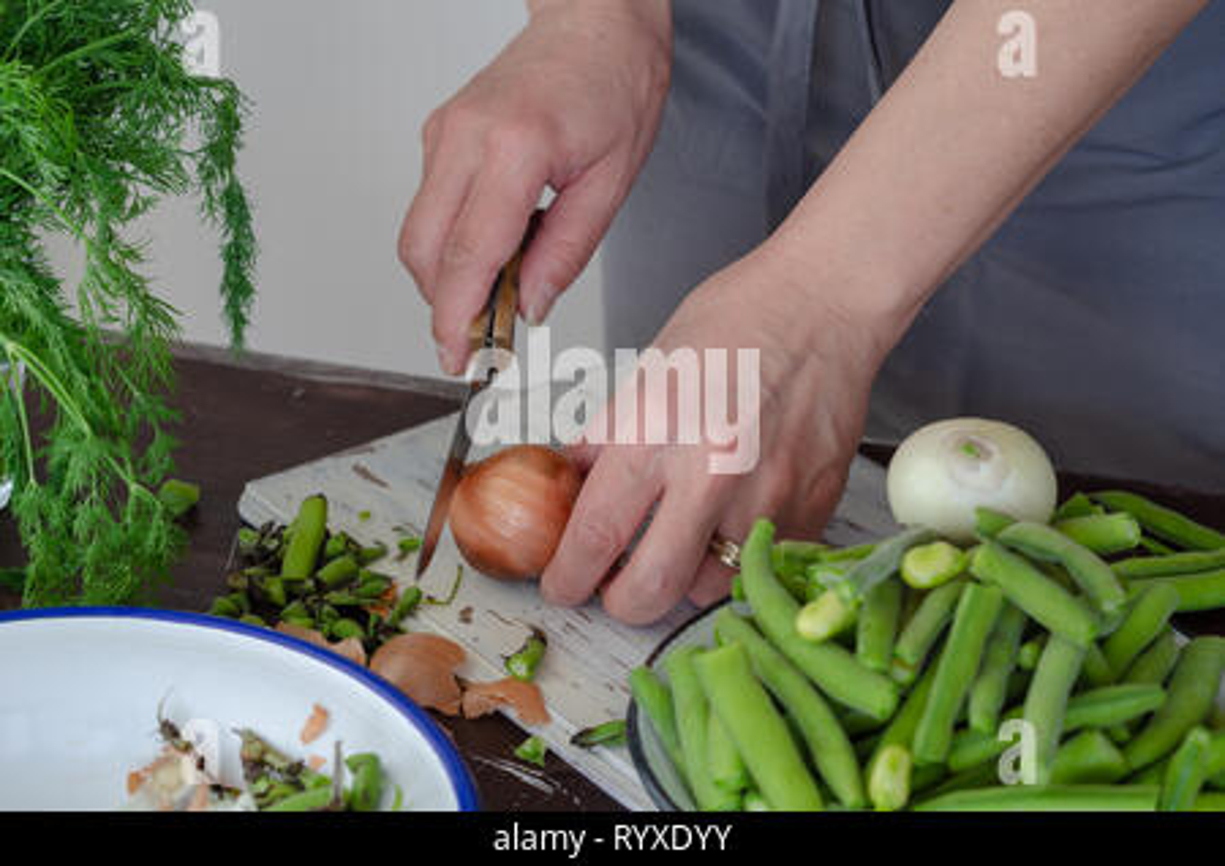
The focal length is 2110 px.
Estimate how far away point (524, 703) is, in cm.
93.3
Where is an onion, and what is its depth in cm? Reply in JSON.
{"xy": [970, 477], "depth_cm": 92.4}
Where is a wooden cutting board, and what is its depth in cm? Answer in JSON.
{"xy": [513, 608], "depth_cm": 101.4}
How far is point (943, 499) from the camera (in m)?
0.925
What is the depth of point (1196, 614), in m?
0.976
